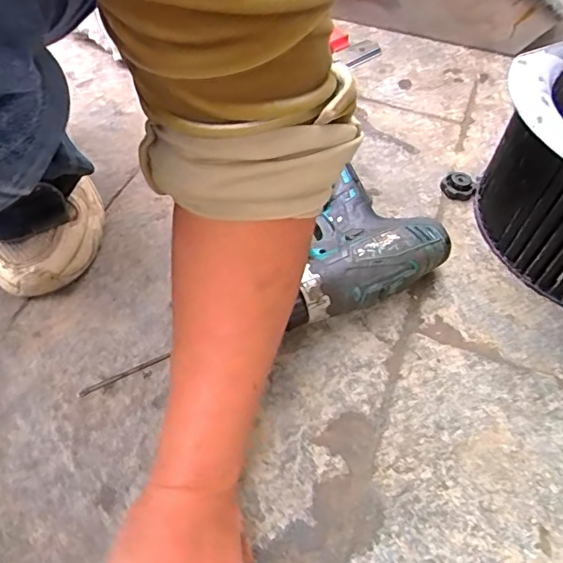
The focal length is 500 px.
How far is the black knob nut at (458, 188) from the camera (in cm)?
52.4
